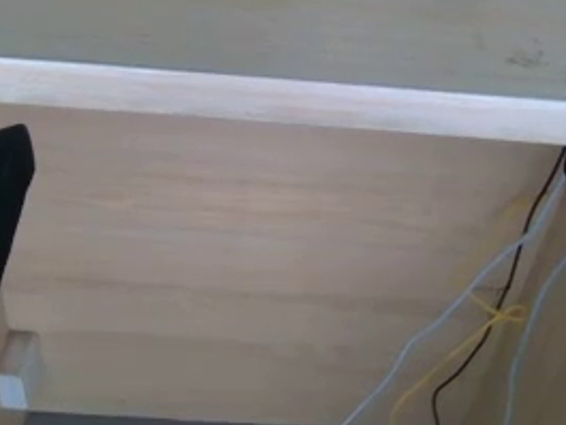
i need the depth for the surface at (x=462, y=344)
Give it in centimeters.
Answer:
102 centimeters
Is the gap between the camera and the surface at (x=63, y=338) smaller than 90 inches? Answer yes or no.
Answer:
Yes
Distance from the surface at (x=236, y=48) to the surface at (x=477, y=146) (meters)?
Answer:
0.62 meters
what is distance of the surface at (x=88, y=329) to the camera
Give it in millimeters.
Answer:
1031 millimeters
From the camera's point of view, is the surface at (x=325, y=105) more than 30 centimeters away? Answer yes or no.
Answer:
No
